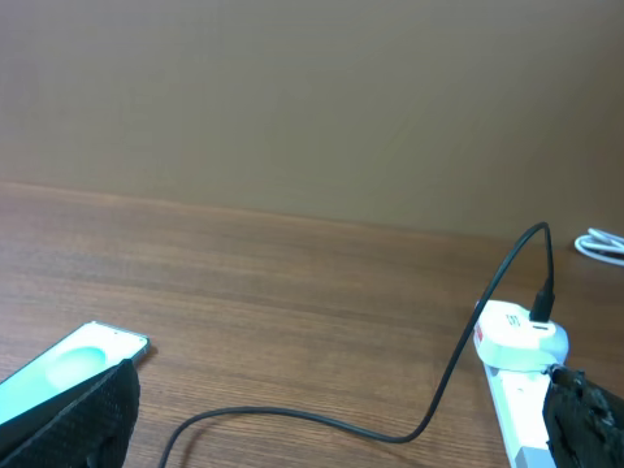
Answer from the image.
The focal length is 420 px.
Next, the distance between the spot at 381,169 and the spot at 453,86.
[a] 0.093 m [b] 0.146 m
b
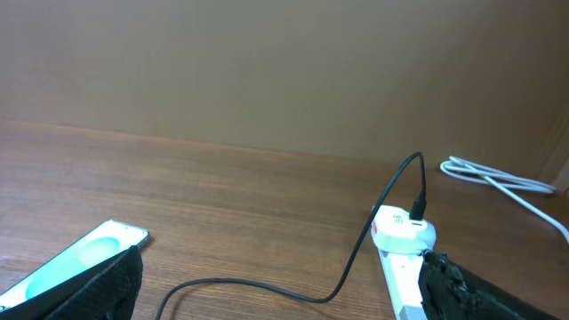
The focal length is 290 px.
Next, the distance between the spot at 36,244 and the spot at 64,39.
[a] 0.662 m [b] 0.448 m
b
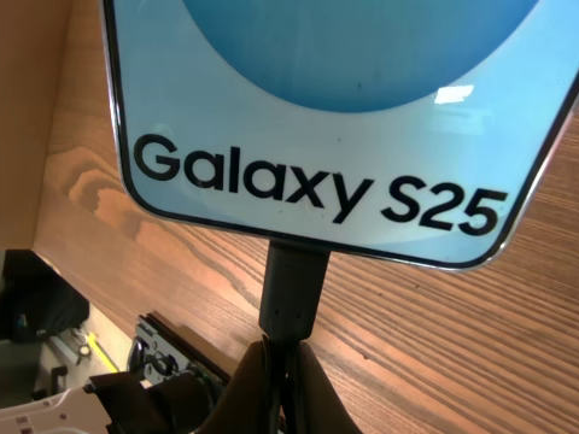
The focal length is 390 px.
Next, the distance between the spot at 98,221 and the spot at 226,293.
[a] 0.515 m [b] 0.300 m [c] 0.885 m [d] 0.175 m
b
